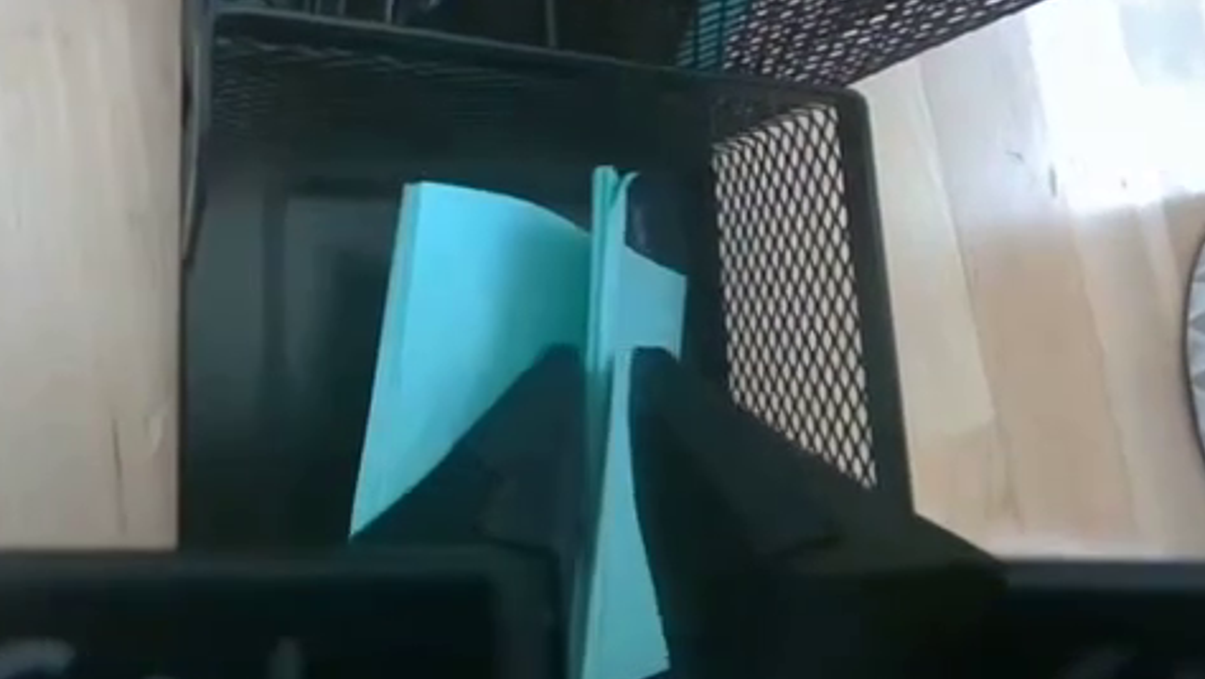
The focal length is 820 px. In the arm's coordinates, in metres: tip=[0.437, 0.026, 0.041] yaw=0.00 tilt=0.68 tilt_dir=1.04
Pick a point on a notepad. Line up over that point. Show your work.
Notepad: pixel (481, 352)
Spot straight below the gripper: (490, 407)
Error right in the picture ~ -0.016 m
Error up in the picture ~ 0.006 m
Picture right, in the arm's axes = (cos(yaw), sin(yaw)) = (cos(0.00), sin(0.00)) = (1.000, 0.000)
Picture up, in the arm's axes = (-sin(yaw), cos(yaw)) = (0.000, 1.000)
Move = error right * picture right + error up * picture up = -0.016 * (1.000, 0.000) + 0.006 * (0.000, 1.000) = (-0.016, 0.006) m
New position = tip + move = (0.437, 0.026) + (-0.016, 0.006) = (0.421, 0.032) m
Length of the move = sqrt((-0.016)**2 + 0.006**2) = 0.017 m
Already lined up (within 0.02 m)? 0.017 < 0.02, so yes
